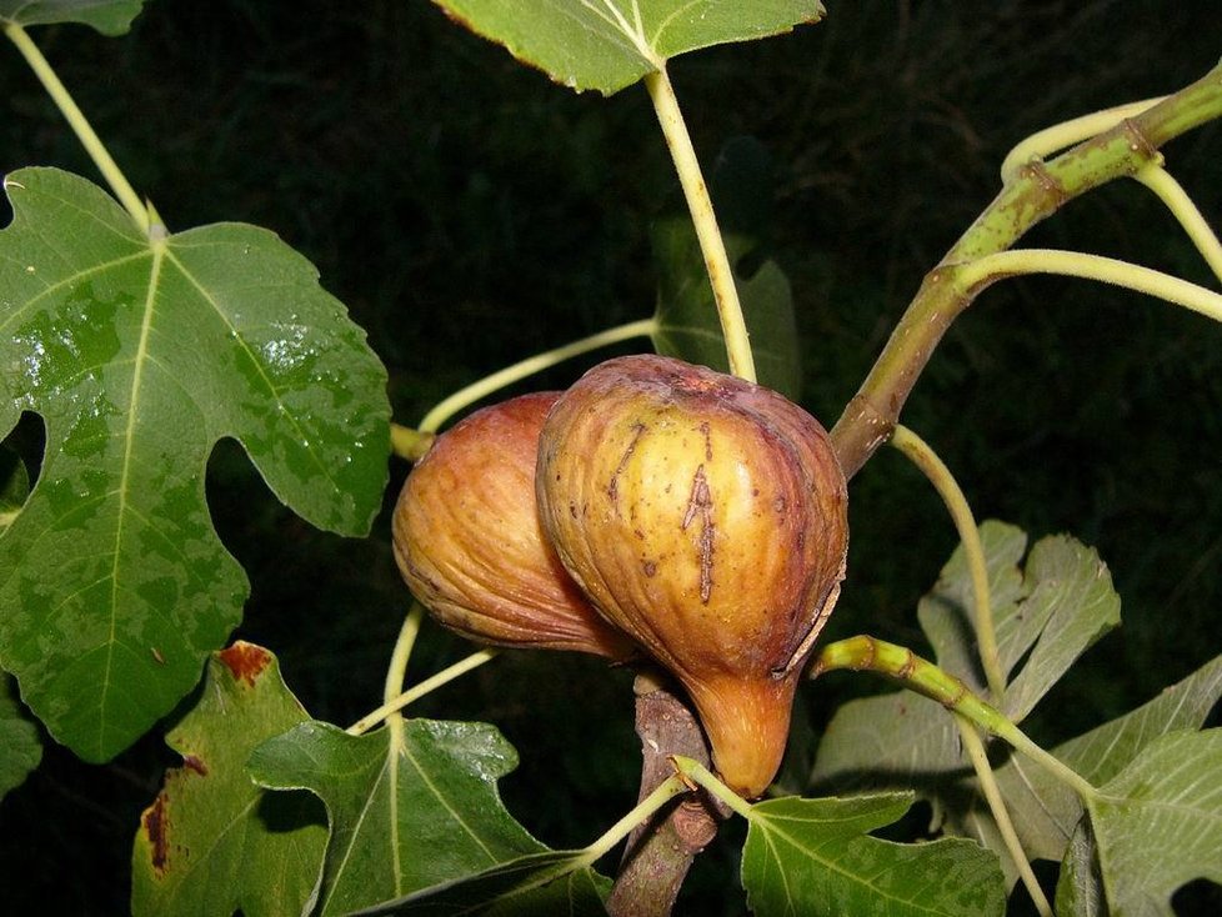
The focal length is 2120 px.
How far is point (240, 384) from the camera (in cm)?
35.8
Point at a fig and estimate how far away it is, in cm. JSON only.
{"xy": [700, 535], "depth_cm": 30.0}
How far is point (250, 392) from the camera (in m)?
0.358
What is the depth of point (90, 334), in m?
0.353
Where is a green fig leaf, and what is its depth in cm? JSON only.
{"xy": [945, 616], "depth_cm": 44.4}
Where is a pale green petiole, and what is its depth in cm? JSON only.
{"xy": [702, 224], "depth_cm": 34.0}
